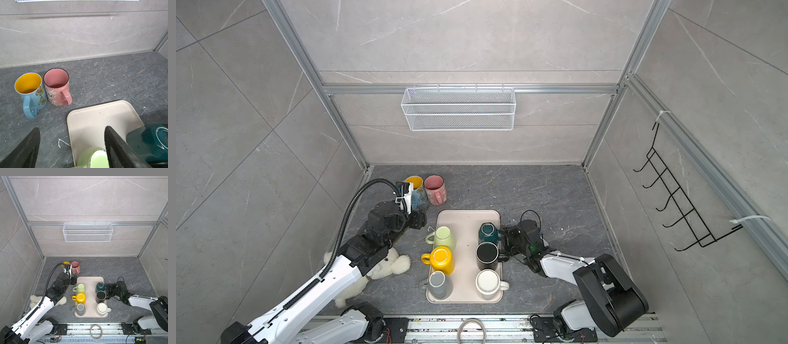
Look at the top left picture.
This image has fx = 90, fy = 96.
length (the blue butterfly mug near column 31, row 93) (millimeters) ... 134
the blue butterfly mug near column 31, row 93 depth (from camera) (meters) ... 0.281
